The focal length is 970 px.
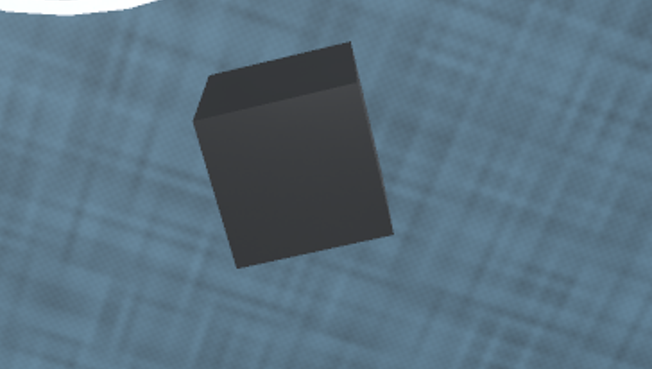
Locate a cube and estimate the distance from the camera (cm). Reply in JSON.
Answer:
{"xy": [292, 156], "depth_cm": 20.5}

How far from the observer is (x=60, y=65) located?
0.233 meters

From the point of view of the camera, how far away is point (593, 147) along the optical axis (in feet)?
0.798

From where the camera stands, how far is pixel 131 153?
0.242 metres

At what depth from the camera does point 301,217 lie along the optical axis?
21.0cm

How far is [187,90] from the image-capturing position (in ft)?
0.773

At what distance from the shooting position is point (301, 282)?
0.256 m

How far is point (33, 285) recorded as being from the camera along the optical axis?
0.255m

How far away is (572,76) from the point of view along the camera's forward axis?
236 millimetres
